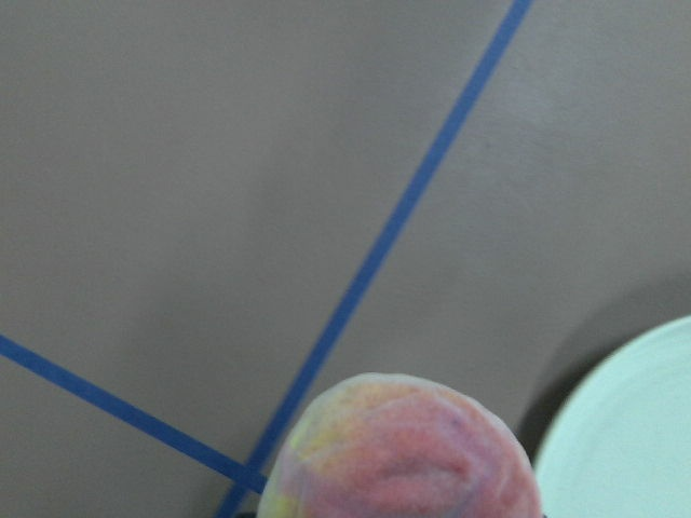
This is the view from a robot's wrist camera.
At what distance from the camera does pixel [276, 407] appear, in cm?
Its depth is about 28.2 cm.

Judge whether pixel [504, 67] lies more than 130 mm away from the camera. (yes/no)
Yes

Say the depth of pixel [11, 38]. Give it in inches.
11.7 in, roughly.

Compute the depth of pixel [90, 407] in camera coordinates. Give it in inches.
I'd say 11.1 in.

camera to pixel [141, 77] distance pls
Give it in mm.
Looks like 296 mm.

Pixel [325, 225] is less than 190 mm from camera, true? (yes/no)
No

